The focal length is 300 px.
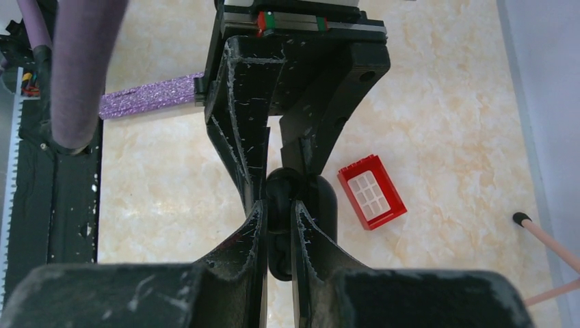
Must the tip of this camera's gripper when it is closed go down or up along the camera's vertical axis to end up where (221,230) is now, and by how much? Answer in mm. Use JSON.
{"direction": "down", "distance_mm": 78}

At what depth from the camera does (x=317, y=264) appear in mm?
73

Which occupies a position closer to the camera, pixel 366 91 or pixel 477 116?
pixel 366 91

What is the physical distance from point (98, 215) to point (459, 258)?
565 mm

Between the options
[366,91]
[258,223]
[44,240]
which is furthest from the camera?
[44,240]

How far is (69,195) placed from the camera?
0.442 metres

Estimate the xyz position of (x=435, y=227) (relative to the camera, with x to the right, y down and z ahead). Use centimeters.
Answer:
(23.3, 9.9, 47.3)

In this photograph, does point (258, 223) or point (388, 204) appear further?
point (388, 204)

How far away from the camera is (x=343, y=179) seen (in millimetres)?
458

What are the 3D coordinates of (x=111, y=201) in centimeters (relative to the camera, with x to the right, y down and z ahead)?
(-27.3, 5.4, 44.6)

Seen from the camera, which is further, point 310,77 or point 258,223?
point 310,77

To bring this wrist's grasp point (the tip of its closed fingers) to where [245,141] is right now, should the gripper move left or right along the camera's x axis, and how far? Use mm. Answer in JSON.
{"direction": "left", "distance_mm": 18}

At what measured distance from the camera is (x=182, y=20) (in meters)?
0.504

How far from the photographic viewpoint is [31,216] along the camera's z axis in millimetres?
430

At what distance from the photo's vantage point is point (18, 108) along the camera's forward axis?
45.5 cm

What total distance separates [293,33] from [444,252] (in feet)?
1.535

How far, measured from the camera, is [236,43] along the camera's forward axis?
0.362 feet

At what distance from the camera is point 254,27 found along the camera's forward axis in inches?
4.64

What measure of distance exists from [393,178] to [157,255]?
38.6 cm

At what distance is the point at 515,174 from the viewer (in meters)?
0.498

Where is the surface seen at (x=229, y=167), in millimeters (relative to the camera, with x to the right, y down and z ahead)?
(-39, 1, 192)

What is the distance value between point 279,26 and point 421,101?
0.460 meters

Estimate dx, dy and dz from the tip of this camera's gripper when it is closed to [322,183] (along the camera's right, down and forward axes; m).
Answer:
(0.022, -0.011, 0.014)

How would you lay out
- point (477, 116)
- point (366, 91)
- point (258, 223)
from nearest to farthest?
point (258, 223) < point (366, 91) < point (477, 116)

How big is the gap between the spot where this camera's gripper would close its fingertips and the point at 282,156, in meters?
0.064

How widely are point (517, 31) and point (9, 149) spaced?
88.0 centimetres

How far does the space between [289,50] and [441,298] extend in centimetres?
11.6
